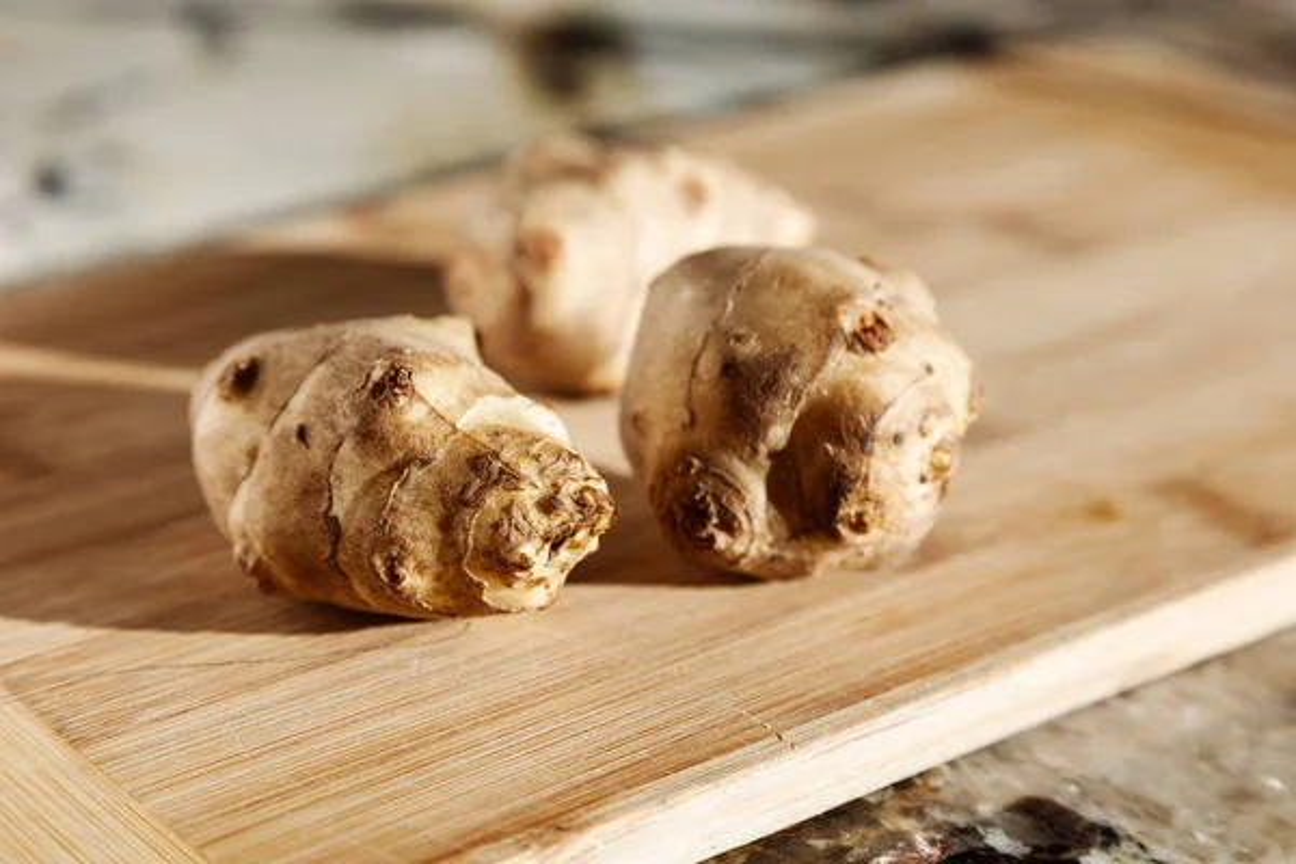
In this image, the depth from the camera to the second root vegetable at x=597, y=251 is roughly 50.9 centimetres.
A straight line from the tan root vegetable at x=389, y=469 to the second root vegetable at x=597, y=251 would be 9.6 centimetres long.
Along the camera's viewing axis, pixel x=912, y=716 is 42.4 centimetres out.
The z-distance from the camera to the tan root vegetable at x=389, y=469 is 42.5 centimetres.
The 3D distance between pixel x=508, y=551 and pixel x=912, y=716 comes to 6.1 centimetres.
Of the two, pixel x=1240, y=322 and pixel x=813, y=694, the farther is pixel x=1240, y=322.
